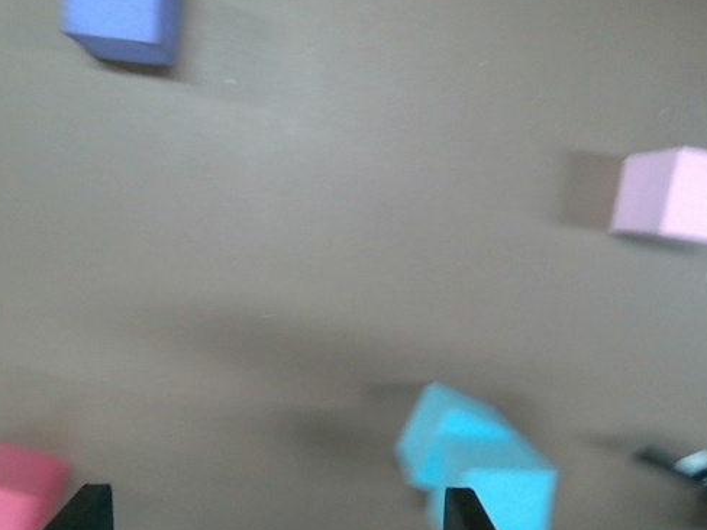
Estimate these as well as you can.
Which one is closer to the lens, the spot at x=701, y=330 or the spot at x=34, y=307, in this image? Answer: The spot at x=34, y=307.
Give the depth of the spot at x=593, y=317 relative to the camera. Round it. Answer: 47 cm.
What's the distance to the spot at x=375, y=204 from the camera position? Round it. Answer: 44 cm.
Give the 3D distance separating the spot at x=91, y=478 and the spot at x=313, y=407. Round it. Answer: 19 cm.
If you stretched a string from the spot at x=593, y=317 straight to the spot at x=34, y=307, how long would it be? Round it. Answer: 45 cm.
